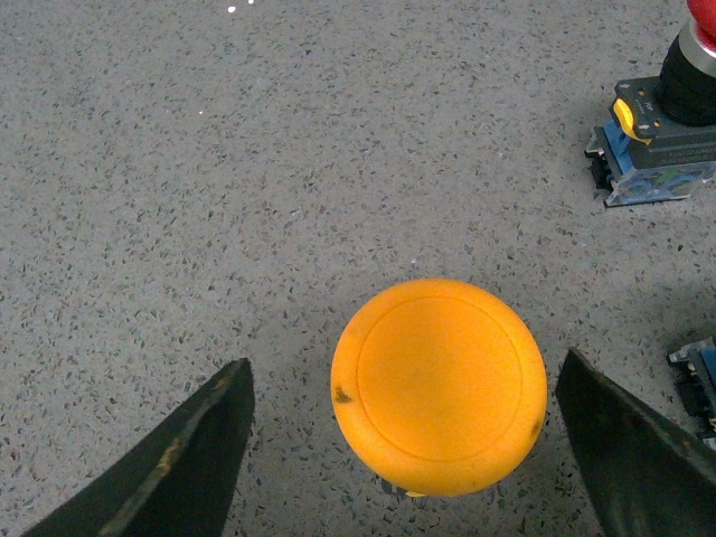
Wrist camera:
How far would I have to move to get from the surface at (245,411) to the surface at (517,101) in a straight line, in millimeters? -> 178 millimeters
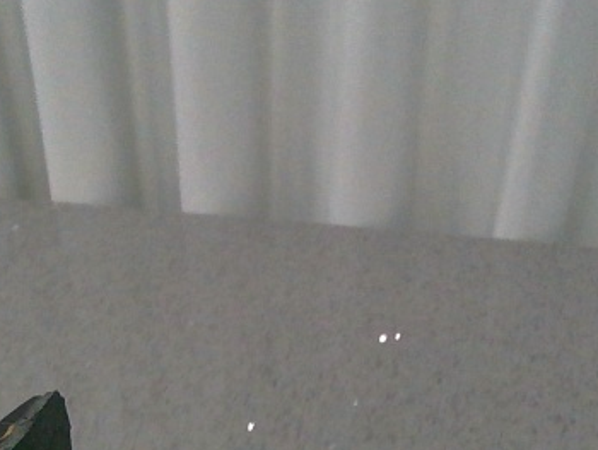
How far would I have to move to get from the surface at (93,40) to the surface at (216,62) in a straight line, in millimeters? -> 125 millimeters
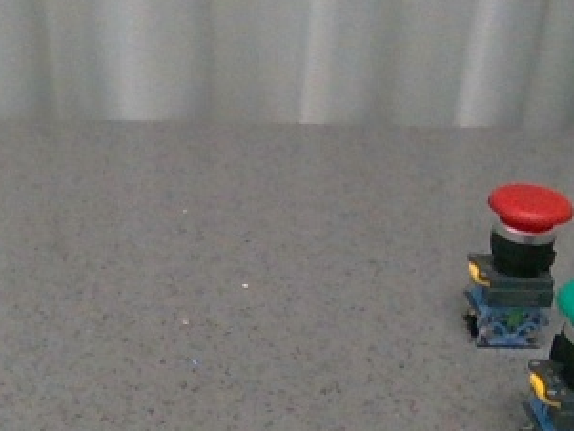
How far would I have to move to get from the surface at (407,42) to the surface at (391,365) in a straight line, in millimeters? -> 393 millimeters
